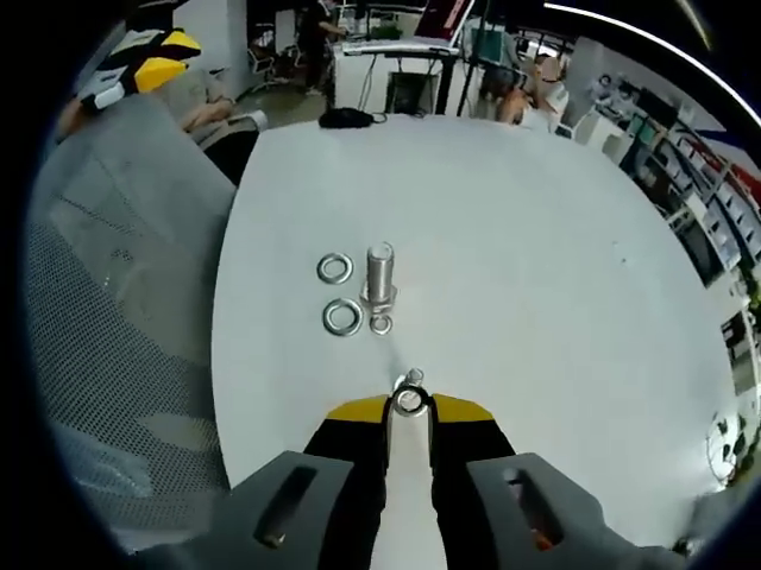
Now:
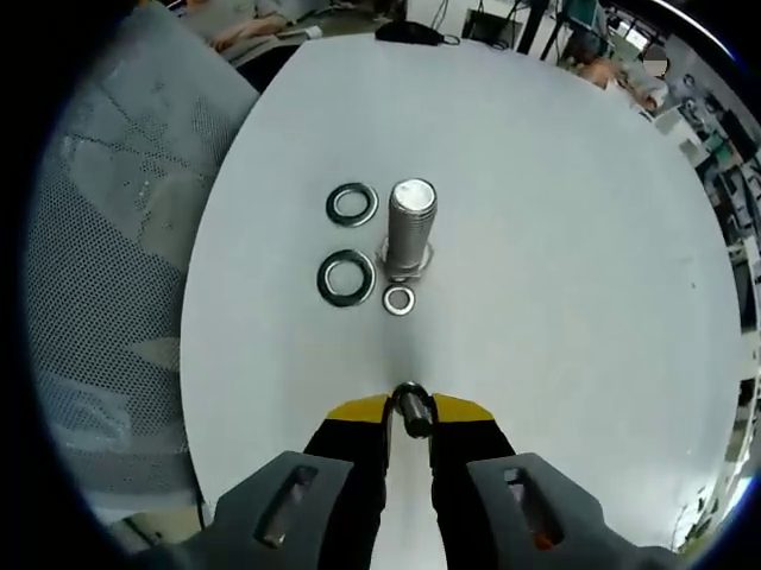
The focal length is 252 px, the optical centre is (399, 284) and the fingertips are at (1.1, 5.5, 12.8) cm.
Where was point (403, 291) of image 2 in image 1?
[383, 318]
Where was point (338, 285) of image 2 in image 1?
[337, 322]
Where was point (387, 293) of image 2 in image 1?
[372, 321]
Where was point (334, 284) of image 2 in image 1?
[335, 321]
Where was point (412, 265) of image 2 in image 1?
[385, 298]
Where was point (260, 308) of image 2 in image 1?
[281, 348]
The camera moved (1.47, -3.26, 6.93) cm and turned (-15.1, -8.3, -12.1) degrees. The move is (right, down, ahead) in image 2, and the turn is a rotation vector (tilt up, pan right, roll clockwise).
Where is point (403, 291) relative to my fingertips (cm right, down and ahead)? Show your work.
In image 1: (383, 318)
Lens distortion: small
Corrected for the turn = (383, 318) rotated by (15.1, 8.3, 12.1) degrees = (420, 251)
Parallax in y = 251 - 291 = -40 px
Pixels from centre = 251 - 284 = -33 px
Depth = (focal length * move down - pixels from centre * move ahead) / parallax = (252 * (-3.26) - (-33) * 6.93) / (-40) = (-821.52 - (-228.69)) / (-40) = -592.83 / (-40) = 14.8 cm
Right of the camera = (x - centre x) * depth / focal length = (403 - 399) * 14.8 / 252 = 0.2 cm
Down from the camera = (y - centre y) * depth / focal length = (291 - 284) * 14.8 / 252 = 0.4 cm
From the fingertips = (right, down, depth) - fingertips = (0.2, 0.4, 14.8) - (1.1, 5.5, 12.8) = (-0.9, -5.1, 2.0) cm
If I closed now, would that point be between the fingertips? no
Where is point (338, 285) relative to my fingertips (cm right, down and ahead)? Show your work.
In image 1: (337, 322)
Lens distortion: small
Corrected for the turn = (337, 322) rotated by (15.1, 8.3, 12.1) degrees = (375, 246)
Parallax in y = 246 - 285 = -39 px
Pixels from centre = 246 - 284 = -38 px
Depth = (focal length * move down - pixels from centre * move ahead) / parallax = (252 * (-3.26) - (-38) * 6.93) / (-39) = (-821.52 - (-263.34)) / (-39) = -558.18 / (-39) = 14.3 cm
Right of the camera = (x - centre x) * depth / focal length = (338 - 399) * 14.3 / 252 = -3.5 cm
Down from the camera = (y - centre y) * depth / focal length = (285 - 284) * 14.3 / 252 = 0.1 cm
From the fingertips = (right, down, depth) - fingertips = (-3.5, 0.1, 14.3) - (1.1, 5.5, 12.8) = (-4.6, -5.4, 1.5) cm
If I closed now, would that point be between the fingertips? no
